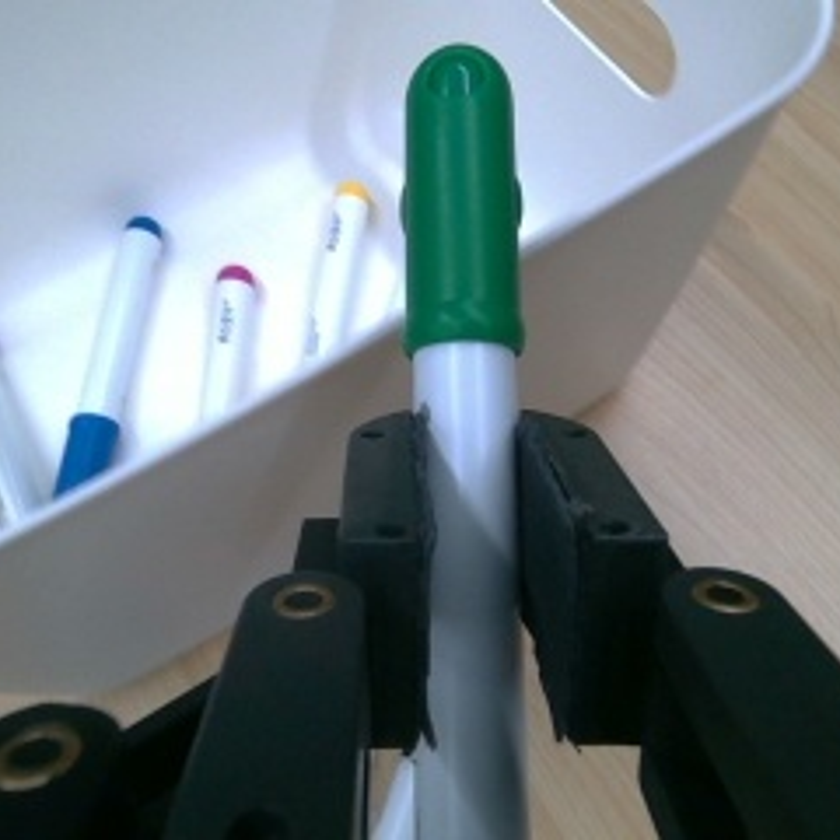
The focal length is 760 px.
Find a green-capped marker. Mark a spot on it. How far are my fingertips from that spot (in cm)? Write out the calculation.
Where the fingertips would meet: pixel (461, 464), depth ≈ 11.2 cm
Green-capped marker: pixel (463, 211), depth ≈ 10.0 cm
Forward = object depth - fingertip depth = 10.0 - 11.2 = -1.2 cm
Right of the fingertips ≈ -0.1 cm
Down from the fingertips ≈ -3.4 cm
Total distance = √(forward² + right² + down²) = √((-1.2)² + (-0.1)² + (-3.4)²) = 3.6 cm
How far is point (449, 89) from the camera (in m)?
0.11
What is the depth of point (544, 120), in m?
0.27
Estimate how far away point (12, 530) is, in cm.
11.5
